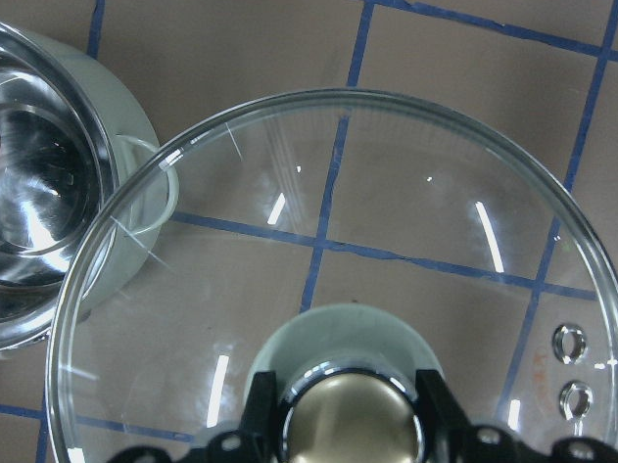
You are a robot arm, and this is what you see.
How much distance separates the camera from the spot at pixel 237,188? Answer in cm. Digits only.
39.8
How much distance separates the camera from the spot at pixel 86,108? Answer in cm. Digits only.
30.4
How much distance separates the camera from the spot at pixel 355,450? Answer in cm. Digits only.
12.9
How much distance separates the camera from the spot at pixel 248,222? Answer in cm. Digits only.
43.5
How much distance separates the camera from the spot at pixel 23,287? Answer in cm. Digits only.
40.4
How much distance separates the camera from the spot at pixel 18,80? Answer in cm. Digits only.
37.5
